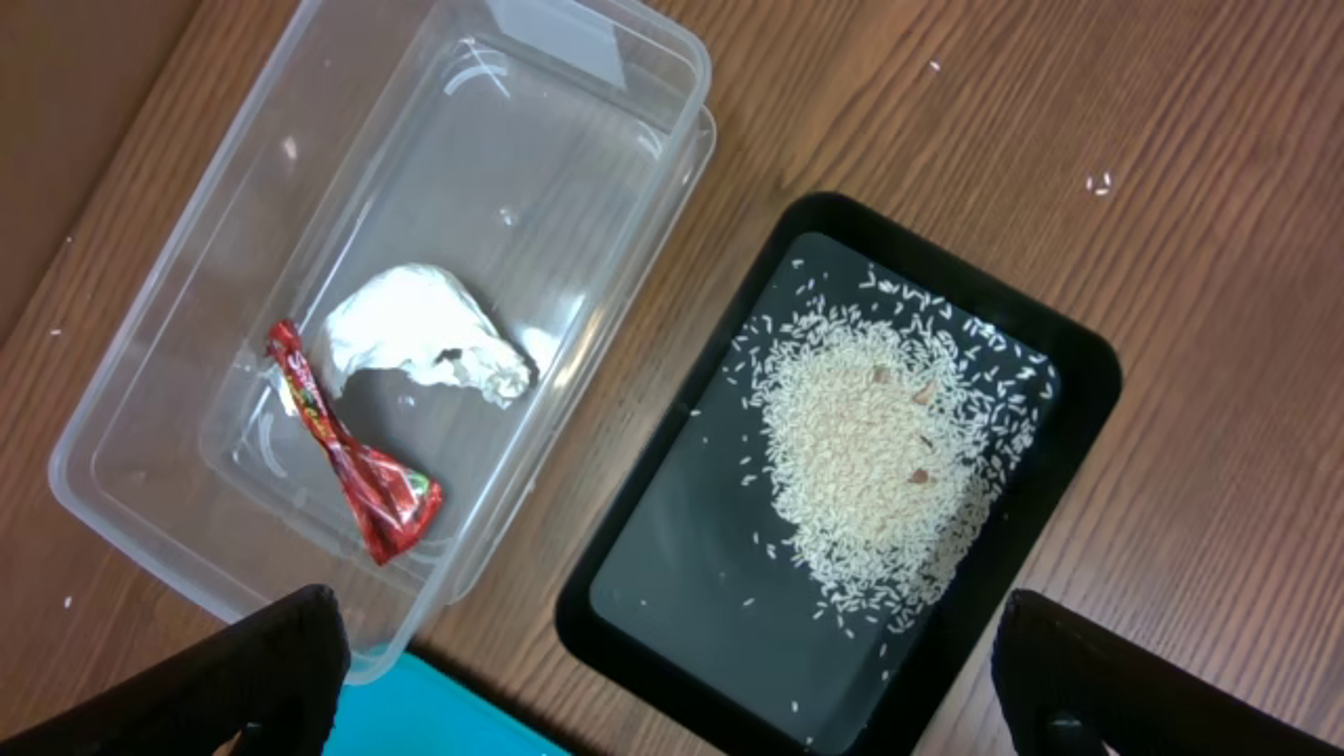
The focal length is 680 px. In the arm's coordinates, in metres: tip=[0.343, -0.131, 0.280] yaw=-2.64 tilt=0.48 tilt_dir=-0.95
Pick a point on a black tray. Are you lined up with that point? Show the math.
Black tray: at (683, 612)
Where the gripper would land: (700, 462)
Gap right in the image ≈ -0.009 m
Gap up in the image ≈ -0.083 m
Image right, in the arm's axes = (cos(yaw), sin(yaw)) = (cos(-2.64), sin(-2.64)) = (-0.877, -0.481)
Image up, in the arm's axes = (-sin(yaw), cos(yaw)) = (0.481, -0.877)
Move = gap right * image right + gap up * image up = -0.009 * (-0.877, -0.481) + (-0.083) * (0.481, -0.877) = (-0.032, 0.077) m
Goal = tip + move = (0.343, -0.131) + (-0.032, 0.077) = (0.311, -0.054) m
Distance to move = sqrt((-0.032)^2 + 0.077^2) = 0.083 m
Lined up (within 0.02 m)? 0.083 >= 0.02, so no
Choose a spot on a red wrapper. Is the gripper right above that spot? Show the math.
Red wrapper: at (393, 494)
Where the gripper would land: (700, 462)
Gap right in the image ≈ -0.168 m
Gap up in the image ≈ -0.019 m
Image right, in the arm's axes = (cos(yaw), sin(yaw)) = (cos(-2.64), sin(-2.64)) = (-0.877, -0.481)
Image up, in the arm's axes = (-sin(yaw), cos(yaw)) = (0.481, -0.877)
Move = gap right * image right + gap up * image up = -0.168 * (-0.877, -0.481) + (-0.019) * (0.481, -0.877) = (0.138, 0.097) m
Goal = tip + move = (0.343, -0.131) + (0.138, 0.097) = (0.481, -0.034) m
Distance to move = sqrt(0.138^2 + 0.097^2) = 0.169 m
Lined up (within 0.02 m)? 0.169 >= 0.02, so no
